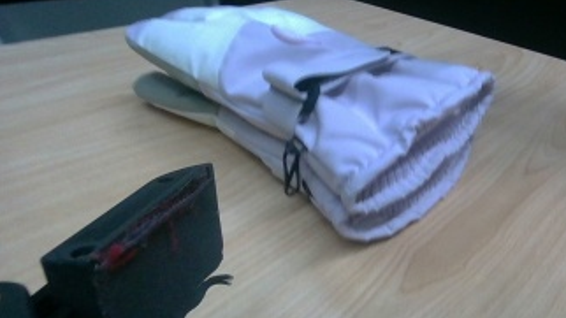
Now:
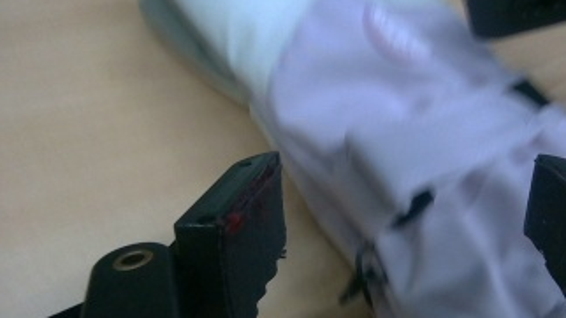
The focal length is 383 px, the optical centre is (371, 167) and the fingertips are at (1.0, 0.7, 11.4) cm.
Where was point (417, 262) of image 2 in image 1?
[319, 127]
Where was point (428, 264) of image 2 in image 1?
[324, 121]
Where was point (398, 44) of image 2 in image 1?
[295, 35]
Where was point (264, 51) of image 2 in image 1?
[214, 61]
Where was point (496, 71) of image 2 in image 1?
[367, 45]
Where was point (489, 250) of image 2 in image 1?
[368, 118]
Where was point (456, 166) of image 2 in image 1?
[330, 70]
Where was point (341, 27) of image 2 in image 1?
[259, 38]
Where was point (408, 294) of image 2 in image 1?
[316, 145]
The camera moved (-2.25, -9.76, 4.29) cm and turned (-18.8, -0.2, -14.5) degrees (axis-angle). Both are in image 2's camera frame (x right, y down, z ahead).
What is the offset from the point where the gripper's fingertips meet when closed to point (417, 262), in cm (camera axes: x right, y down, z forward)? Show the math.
In image 1: (319, 127)
Lens distortion: small
With the camera's turn undone = (319, 127) rotated by (18.8, 0.2, 14.5) degrees = (345, -22)
Shift in y = -22 − 262 = -284 px
Pixels from centre = -22 − 167 = -189 px
Depth = (focal length × move down − pixels from centre × move ahead) ÷ shift = (383 × (-9.76) − (-189) × 4.29) ÷ (-284) = (-3738.08 − (-810.81)) ÷ (-284) = -2927.27 ÷ (-284) = 10.3 cm
Right of the camera = (x − centre x) × depth ÷ focal length = (417 − 371) × 10.3 ÷ 383 = 1.2 cm
Down from the camera = (y − centre y) × depth ÷ focal length = (262 − 167) × 10.3 ÷ 383 = 2.6 cm
Offset = (right, down, depth) − fingertips = (1.2, 2.6, 10.3) − (1.0, 0.7, 11.4) = (0.2, 1.9, -1.1) cm
Would the fingertips close on that exact spot? maybe
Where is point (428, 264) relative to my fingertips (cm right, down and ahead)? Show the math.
In image 1: (324, 121)
Lens distortion: small
With the camera's turn undone = (324, 121) rotated by (18.8, 0.2, 14.5) degrees = (352, -27)
Shift in y = -27 − 264 = -291 px
Pixels from centre = -27 − 167 = -194 px
Depth = (focal length × move down − pixels from centre × move ahead) ÷ shift = (383 × (-9.76) − (-194) × 4.29) ÷ (-291) = (-3738.08 − (-832.26)) ÷ (-291) = -2905.82 ÷ (-291) = 10.0 cm
Right of the camera = (x − centre x) × depth ÷ focal length = (428 − 371) × 10.0 ÷ 383 = 1.5 cm
Down from the camera = (y − centre y) × depth ÷ focal length = (264 − 167) × 10.0 ÷ 383 = 2.5 cm
Offset = (right, down, depth) − fingertips = (1.5, 2.5, 10.0) − (1.0, 0.7, 11.4) = (0.5, 1.8, -1.4) cm
Would the fingertips close on that exact spot? maybe
